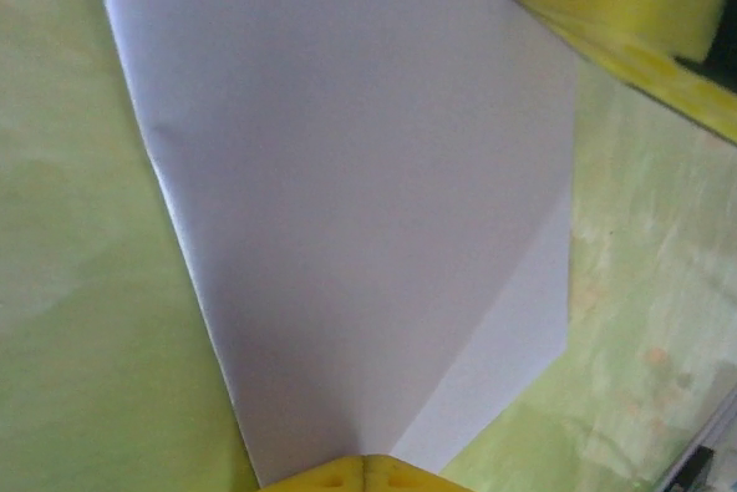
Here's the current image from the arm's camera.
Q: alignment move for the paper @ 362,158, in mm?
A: Left: 1 millimeter, then up: 54 millimeters
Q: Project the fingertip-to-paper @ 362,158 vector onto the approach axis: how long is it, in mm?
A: 8 millimeters
